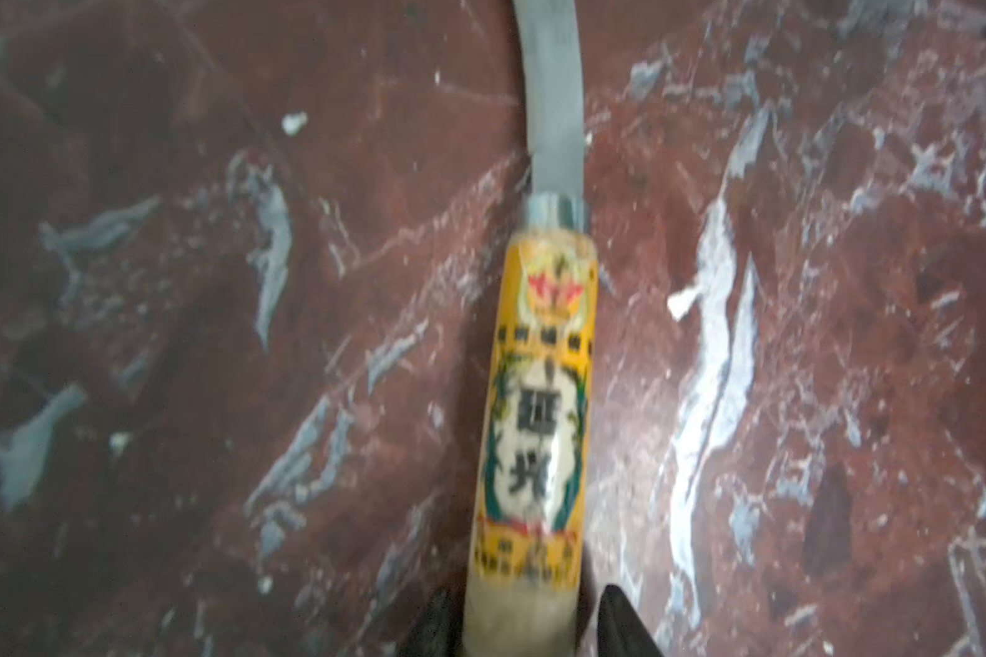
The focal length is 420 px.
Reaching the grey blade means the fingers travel 8 millimeters right, 97 millimeters up and 57 millimeters forward.
